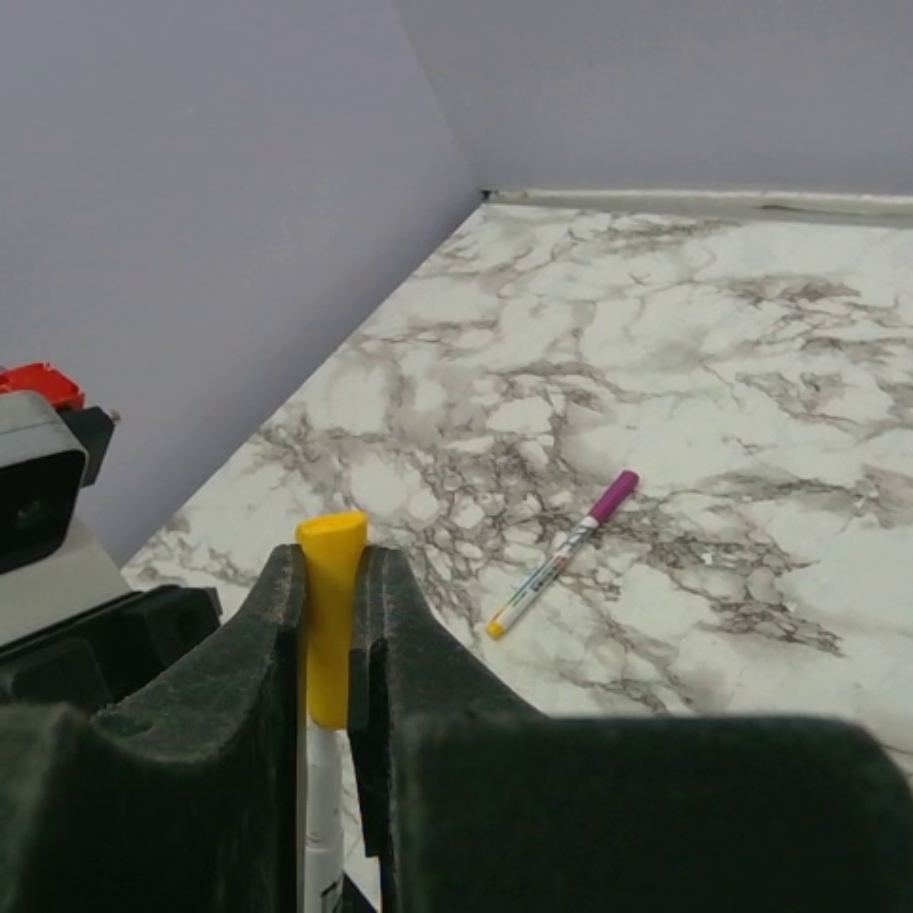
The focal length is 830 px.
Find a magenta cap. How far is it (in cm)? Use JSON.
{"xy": [624, 484], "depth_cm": 53.3}
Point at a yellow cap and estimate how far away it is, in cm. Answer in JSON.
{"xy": [331, 537], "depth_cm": 13.5}
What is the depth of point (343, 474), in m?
0.69
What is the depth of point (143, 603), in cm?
21.1
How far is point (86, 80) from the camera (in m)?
0.67
